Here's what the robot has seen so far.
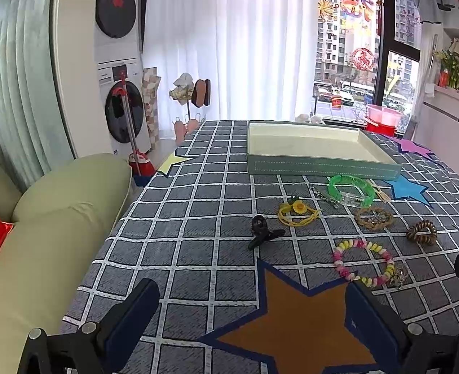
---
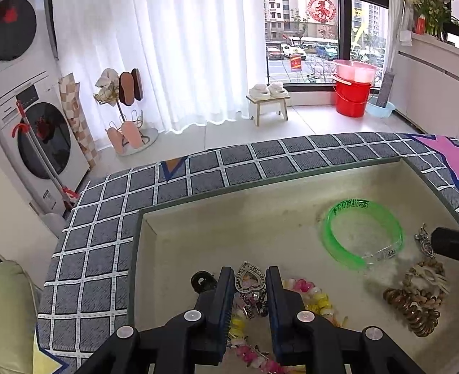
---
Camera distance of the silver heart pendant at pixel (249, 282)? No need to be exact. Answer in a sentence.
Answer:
The depth is 0.1 metres.
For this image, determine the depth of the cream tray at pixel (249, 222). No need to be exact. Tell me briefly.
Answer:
Roughly 0.2 metres.
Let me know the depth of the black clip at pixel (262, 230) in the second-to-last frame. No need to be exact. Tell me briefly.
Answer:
Close to 0.2 metres.
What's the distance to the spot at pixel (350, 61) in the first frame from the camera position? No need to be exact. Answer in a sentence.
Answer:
That's 1.7 metres.
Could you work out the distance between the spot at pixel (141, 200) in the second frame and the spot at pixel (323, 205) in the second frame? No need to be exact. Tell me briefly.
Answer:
0.2 metres
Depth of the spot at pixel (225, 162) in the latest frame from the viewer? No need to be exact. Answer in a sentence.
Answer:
It's 0.3 metres away.
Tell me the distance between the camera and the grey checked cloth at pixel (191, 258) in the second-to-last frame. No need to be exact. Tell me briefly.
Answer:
Roughly 0.2 metres.
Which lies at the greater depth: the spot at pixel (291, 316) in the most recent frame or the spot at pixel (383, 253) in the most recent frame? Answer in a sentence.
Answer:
The spot at pixel (383, 253) in the most recent frame, it's more distant.
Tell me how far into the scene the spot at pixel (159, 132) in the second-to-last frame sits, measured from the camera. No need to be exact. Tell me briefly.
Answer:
2.2 metres, roughly.
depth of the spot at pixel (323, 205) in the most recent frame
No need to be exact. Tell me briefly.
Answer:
Looks like 0.2 metres.
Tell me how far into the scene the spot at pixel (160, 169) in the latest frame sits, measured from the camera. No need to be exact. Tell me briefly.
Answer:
Looks like 0.3 metres.
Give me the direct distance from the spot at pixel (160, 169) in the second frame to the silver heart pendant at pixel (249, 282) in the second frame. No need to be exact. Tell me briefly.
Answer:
Best guess: 0.2 metres.
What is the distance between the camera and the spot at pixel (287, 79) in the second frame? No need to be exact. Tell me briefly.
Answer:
Looks like 1.7 metres.
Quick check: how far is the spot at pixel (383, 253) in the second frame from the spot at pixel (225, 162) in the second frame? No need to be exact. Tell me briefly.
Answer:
Best guess: 0.2 metres.
